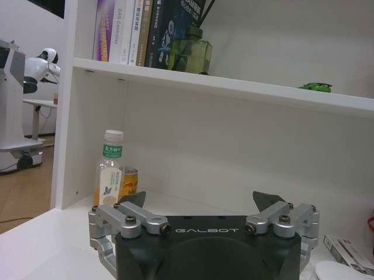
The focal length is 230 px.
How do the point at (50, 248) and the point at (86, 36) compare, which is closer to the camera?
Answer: The point at (50, 248)
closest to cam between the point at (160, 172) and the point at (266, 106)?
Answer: The point at (266, 106)
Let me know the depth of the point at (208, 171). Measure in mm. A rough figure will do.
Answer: About 678 millimeters
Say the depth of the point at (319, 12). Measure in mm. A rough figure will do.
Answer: About 560 millimeters
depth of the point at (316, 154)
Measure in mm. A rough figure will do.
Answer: About 601 millimeters
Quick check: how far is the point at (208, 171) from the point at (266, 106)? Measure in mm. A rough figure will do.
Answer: About 244 millimeters
